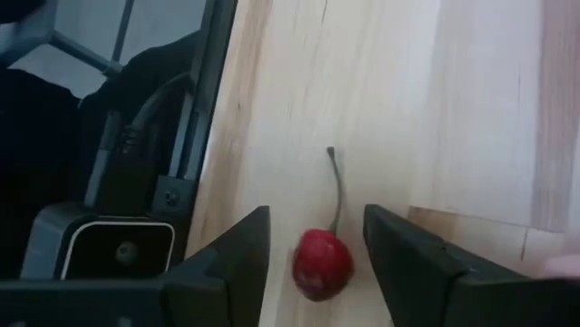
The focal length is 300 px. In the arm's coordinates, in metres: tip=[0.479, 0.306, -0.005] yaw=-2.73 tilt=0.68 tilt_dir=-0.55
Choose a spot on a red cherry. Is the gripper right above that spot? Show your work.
Red cherry: pixel (323, 269)
Where the gripper would land: (319, 215)
Gap right in the image ≈ 0.004 m
Gap up in the image ≈ -0.017 m
Image right, in the arm's axes = (cos(yaw), sin(yaw)) = (cos(-2.73), sin(-2.73)) = (-0.916, -0.400)
Image up, in the arm's axes = (-sin(yaw), cos(yaw)) = (0.400, -0.916)
Move = gap right × image right + gap up × image up = 0.004 × (-0.916, -0.400) + (-0.017) × (0.400, -0.916) = (-0.010, 0.014) m
Goal = tip + move = (0.479, 0.306) + (-0.010, 0.014) = (0.469, 0.320) m
Distance to move = √((-0.010)² + 0.014²) = 0.017 m
Lined up (within 0.02 m)? 0.017 < 0.02, so yes
